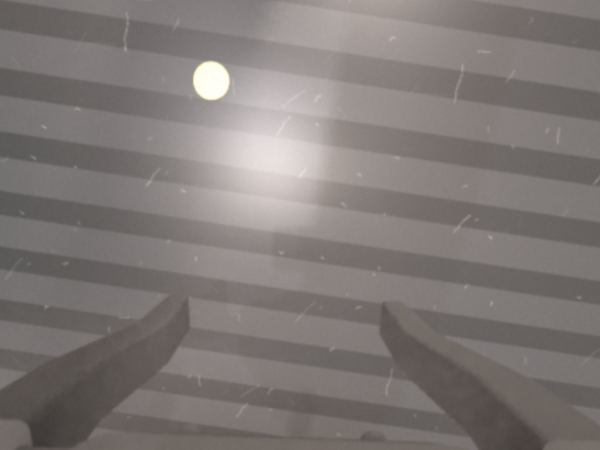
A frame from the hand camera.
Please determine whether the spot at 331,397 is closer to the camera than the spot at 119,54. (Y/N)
N.
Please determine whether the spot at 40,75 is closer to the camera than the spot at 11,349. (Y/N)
Y.
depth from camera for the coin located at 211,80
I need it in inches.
6.5 inches, roughly.
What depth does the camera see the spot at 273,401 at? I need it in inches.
Looks like 7.9 inches.
